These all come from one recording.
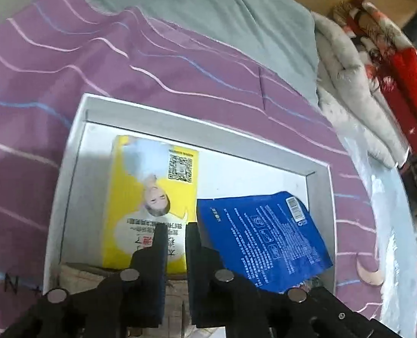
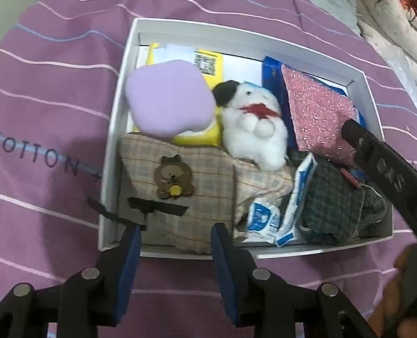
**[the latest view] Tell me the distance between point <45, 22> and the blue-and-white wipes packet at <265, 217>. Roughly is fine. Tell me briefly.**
roughly 29 cm

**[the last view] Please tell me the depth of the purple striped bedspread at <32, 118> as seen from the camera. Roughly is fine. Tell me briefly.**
Roughly 14 cm from the viewpoint.

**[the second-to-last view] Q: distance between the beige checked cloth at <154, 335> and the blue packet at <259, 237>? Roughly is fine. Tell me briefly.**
Just about 12 cm.

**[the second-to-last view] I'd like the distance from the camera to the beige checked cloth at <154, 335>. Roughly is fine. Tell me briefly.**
Roughly 11 cm.

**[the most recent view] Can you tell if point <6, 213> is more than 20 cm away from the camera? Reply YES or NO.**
NO.

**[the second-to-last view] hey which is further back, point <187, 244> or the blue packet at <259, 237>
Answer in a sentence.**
My answer is the blue packet at <259, 237>.

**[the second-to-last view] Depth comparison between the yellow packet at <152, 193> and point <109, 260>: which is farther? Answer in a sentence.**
It's the yellow packet at <152, 193>.

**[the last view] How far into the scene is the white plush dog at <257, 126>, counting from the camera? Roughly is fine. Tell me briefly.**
Looks like 15 cm.

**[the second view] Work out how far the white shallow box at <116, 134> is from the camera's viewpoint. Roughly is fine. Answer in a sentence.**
It's roughly 15 cm from the lens.

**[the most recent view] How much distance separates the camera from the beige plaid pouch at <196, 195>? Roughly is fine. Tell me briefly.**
Estimated at 14 cm.

